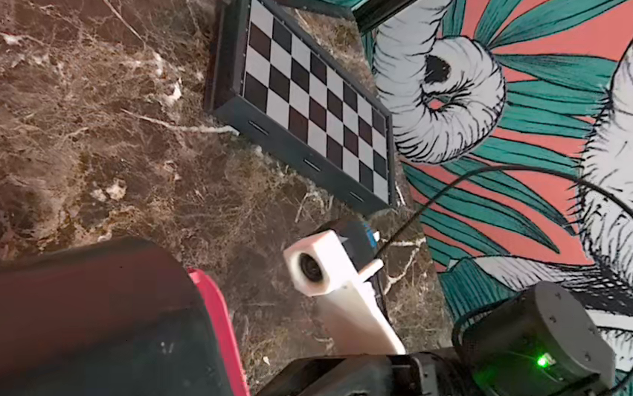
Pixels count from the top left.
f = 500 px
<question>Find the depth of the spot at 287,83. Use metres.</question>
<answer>Estimated at 0.48 metres.</answer>
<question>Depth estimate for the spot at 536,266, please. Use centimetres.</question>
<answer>It's about 72 centimetres away.</answer>
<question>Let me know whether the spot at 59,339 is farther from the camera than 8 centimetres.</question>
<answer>Yes.</answer>
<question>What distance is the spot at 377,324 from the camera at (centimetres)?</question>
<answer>Close to 29 centimetres.</answer>
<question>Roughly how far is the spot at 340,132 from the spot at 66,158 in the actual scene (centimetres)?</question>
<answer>Somewhere around 29 centimetres.</answer>
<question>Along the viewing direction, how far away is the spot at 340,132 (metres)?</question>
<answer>It's roughly 0.54 metres from the lens.</answer>
